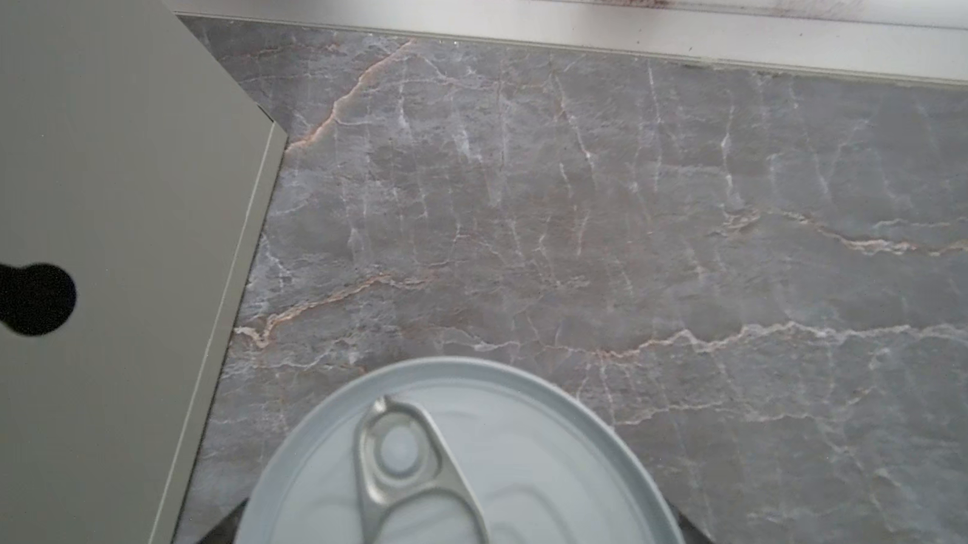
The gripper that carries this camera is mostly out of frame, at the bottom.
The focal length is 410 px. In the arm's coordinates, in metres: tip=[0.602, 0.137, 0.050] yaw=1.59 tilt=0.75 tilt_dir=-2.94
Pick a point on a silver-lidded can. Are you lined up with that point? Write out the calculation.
Silver-lidded can: at (457, 528)
Spot straight below the gripper: (446, 523)
Error right in the picture ~ 0.006 m
Error up in the picture ~ 0.006 m
Picture right, in the arm's axes = (cos(yaw), sin(yaw)) = (cos(1.59), sin(1.59)) = (-0.019, 1.000)
Picture up, in the arm's axes = (-sin(yaw), cos(yaw)) = (-1.000, -0.019)
Move = error right * picture right + error up * picture up = 0.006 * (-0.019, 1.000) + 0.006 * (-1.000, -0.019) = (-0.006, 0.006) m
New position = tip + move = (0.602, 0.137) + (-0.006, 0.006) = (0.596, 0.143) m
Distance to move = sqrt((-0.006)**2 + 0.006**2) = 0.008 m
Lined up (within 0.02 m)? 0.008 < 0.02, so yes
